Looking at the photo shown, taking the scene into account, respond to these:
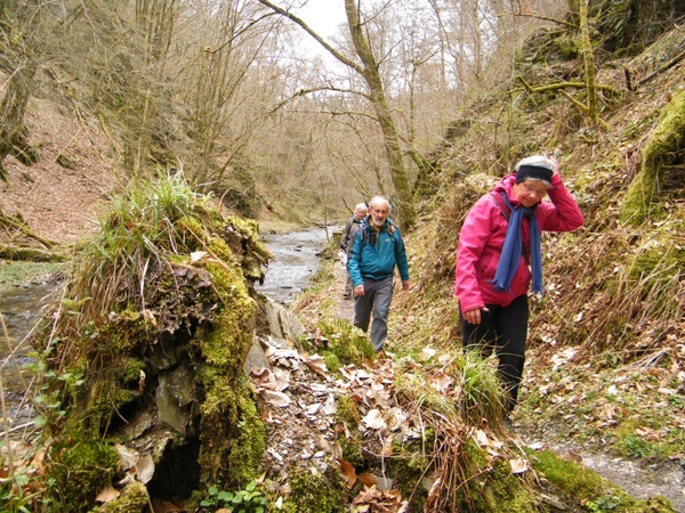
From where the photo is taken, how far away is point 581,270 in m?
6.42

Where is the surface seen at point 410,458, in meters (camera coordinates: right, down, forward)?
(0.41, 1.22, 3.00)

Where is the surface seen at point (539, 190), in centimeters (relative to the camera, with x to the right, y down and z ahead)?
(155, -52, 393)

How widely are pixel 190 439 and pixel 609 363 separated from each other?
432 centimetres

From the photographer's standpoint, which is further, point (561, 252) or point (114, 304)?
point (561, 252)

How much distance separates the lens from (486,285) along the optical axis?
163 inches

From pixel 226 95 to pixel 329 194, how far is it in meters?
8.50

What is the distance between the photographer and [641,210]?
6.14 meters

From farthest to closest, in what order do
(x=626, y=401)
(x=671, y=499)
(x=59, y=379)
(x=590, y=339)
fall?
(x=590, y=339) > (x=626, y=401) > (x=671, y=499) > (x=59, y=379)

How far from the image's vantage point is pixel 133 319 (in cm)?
264

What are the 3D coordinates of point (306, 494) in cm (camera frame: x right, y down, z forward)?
(-19, 126, 264)

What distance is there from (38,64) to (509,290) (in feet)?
35.1

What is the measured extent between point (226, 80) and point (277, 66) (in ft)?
6.96

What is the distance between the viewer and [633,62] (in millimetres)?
10227

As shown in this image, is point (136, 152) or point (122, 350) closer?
point (122, 350)

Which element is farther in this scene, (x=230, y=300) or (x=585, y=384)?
(x=585, y=384)

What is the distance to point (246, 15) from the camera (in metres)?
15.2

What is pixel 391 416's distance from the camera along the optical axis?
326cm

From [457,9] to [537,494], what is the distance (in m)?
15.1

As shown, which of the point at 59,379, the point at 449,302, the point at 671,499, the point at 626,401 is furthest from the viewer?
the point at 449,302

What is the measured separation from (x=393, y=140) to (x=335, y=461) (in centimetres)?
1312

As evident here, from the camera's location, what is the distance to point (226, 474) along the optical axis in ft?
8.48

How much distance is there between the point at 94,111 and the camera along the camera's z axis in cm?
1120
